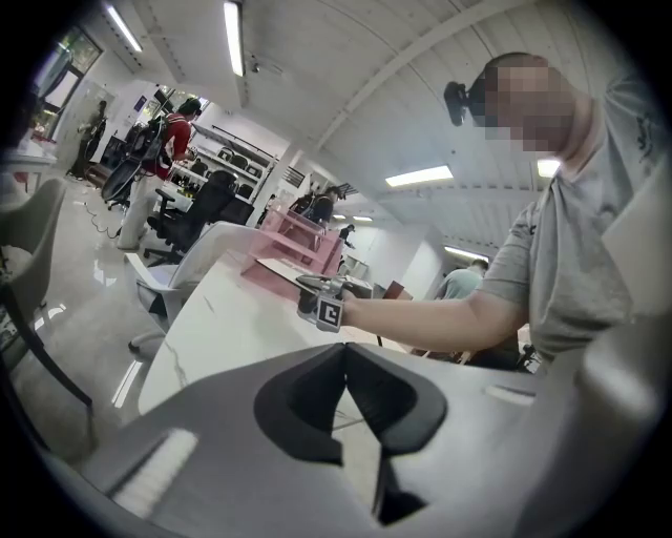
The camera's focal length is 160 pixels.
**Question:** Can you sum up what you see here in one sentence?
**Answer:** A person in a grey T-shirt reaches over a white table in a bright indoor workspace, with other people and chairs in the background.

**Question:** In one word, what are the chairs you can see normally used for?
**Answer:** Sitting

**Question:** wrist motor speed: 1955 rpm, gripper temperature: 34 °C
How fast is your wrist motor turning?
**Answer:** 1955 rpm

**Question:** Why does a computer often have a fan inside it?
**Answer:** The fan moves air through the computer to keep its parts from overheating.

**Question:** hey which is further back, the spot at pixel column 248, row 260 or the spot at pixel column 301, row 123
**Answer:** The spot at pixel column 301, row 123

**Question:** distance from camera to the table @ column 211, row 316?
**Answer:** 27 centimetres

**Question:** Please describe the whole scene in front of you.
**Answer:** This is a bright room with a shiny floor, ceiling lights and several chairs, seen through a wide, curved lens with dark gripper jaws at the bottom. A person in a grey T-shirt with a blurred face stands on the right, with an arm stretched over a white table where a pink, see-through rack stands. Other people are further back, including one in a red top, near shelves.

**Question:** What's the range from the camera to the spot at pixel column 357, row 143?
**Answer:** 241 centimetres

